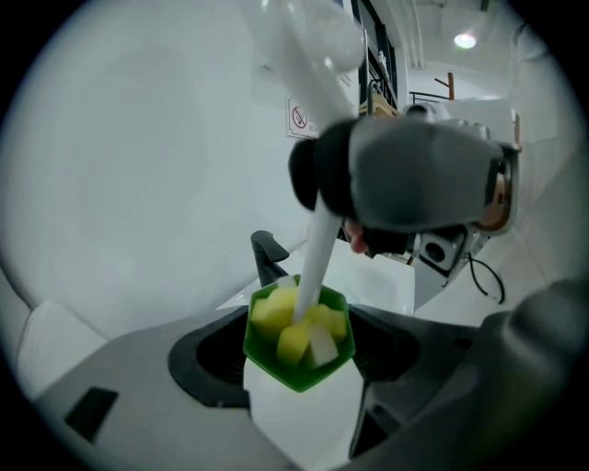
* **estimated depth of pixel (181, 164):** 18.0 cm
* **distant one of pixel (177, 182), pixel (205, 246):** pixel (205, 246)
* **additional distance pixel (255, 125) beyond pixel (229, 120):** 4.3 cm
